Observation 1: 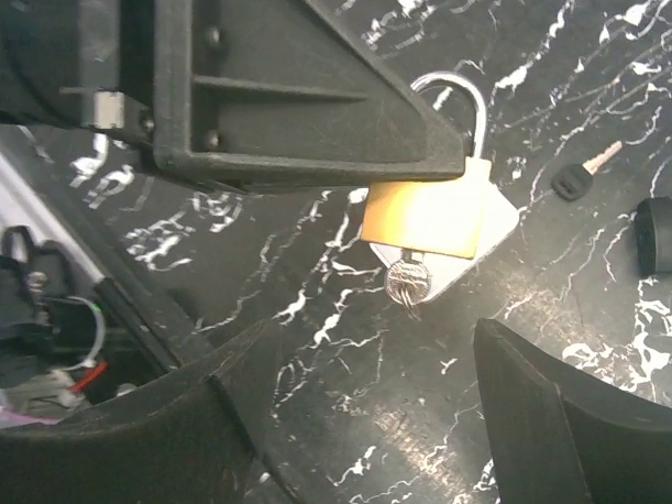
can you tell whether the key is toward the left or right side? Right
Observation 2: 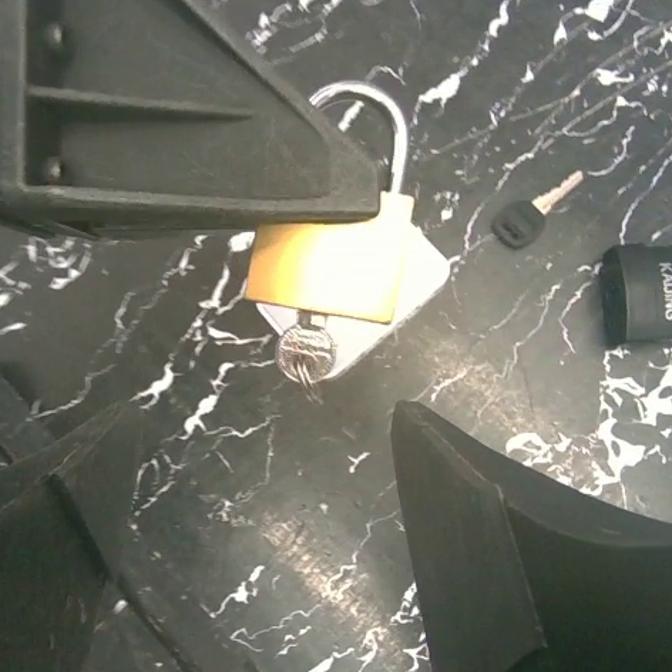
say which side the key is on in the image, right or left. Right
